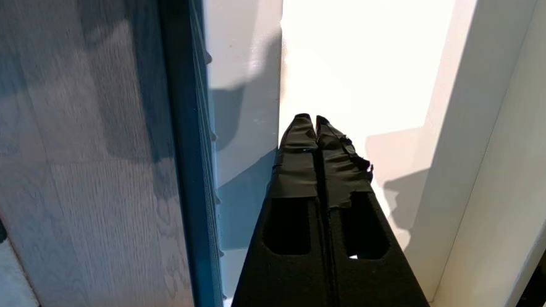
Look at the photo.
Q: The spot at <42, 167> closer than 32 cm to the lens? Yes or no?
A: no
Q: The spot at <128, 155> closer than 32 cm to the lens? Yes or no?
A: no
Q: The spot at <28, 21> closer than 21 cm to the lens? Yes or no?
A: no
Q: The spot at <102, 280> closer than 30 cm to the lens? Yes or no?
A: no
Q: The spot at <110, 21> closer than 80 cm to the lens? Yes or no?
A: yes
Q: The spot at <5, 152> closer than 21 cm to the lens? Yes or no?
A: no
